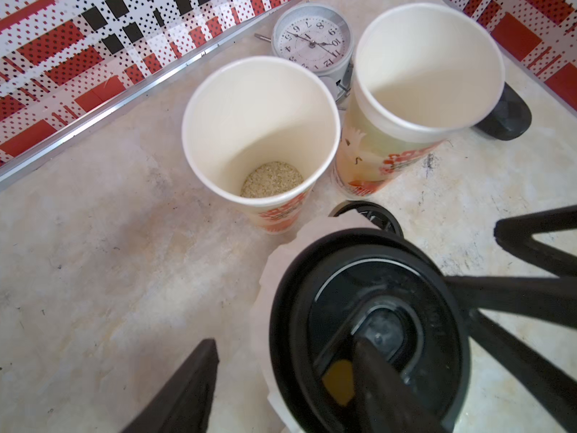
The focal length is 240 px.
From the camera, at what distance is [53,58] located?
0.955ft

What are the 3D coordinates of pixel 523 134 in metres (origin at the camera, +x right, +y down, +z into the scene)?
(0.312, -0.103, 0.331)

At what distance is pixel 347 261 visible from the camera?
0.101 metres

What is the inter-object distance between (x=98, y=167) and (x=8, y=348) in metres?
0.211

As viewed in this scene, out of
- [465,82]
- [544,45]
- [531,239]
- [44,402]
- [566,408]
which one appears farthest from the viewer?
[544,45]

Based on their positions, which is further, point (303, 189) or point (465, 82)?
point (465, 82)

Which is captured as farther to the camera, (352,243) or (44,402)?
(44,402)

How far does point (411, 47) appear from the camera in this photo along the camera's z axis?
0.578 ft

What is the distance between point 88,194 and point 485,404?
506 millimetres

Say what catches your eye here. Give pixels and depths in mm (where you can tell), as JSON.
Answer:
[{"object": "black lid", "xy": [367, 311], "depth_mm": 97}, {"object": "small white alarm clock", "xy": [311, 37], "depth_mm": 309}, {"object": "leak-proof paper", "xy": [265, 284]}]

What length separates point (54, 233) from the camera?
11.50 inches

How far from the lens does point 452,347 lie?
0.096m

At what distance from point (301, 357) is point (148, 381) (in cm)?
25.7

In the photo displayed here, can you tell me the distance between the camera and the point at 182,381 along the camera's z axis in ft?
0.235

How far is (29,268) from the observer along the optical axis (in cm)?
28.2

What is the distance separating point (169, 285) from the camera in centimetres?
28.0

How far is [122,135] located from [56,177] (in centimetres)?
9.7

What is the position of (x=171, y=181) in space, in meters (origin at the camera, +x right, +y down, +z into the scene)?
(-0.151, -0.043, 0.310)
